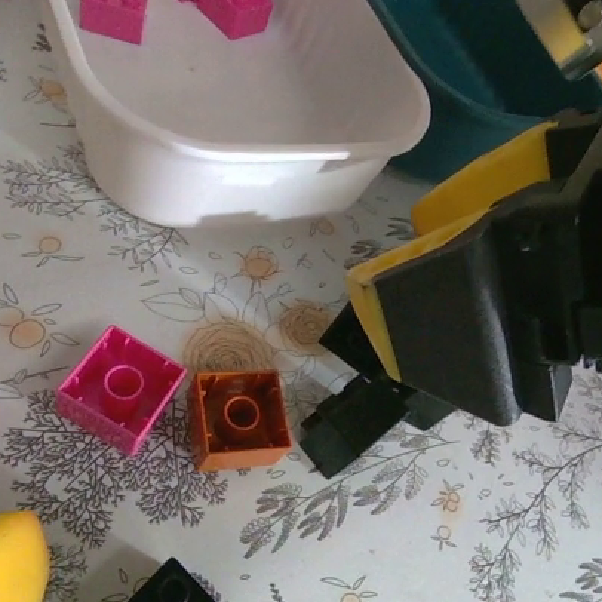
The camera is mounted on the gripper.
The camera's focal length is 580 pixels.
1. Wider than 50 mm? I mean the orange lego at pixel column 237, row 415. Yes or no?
no
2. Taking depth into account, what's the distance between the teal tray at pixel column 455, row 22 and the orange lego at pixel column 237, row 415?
382 mm
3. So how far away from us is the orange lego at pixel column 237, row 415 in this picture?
215 mm
